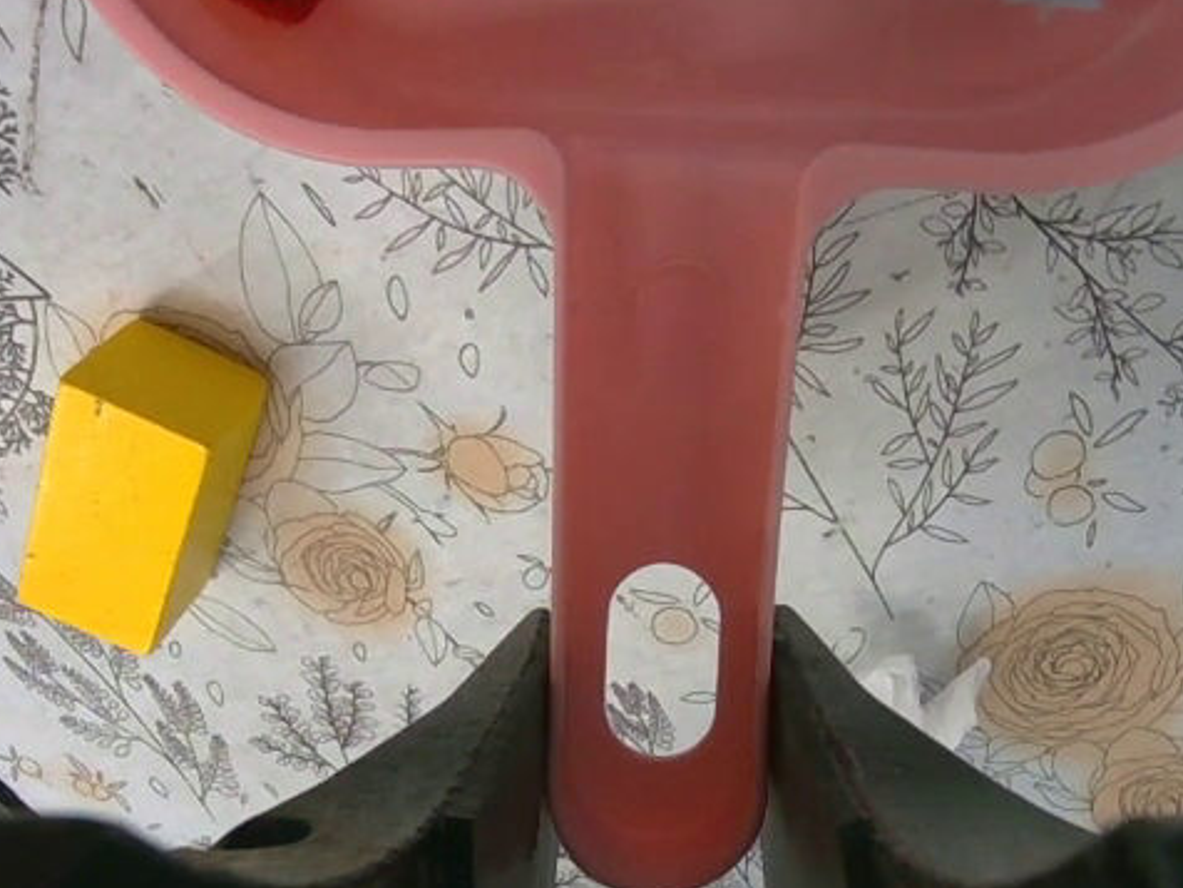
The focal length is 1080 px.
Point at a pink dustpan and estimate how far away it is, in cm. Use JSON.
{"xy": [667, 48], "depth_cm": 13.2}
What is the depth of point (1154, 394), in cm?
17.6
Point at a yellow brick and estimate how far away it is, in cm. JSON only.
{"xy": [155, 421], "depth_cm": 16.7}
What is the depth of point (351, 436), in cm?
19.3
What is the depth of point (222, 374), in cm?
18.2
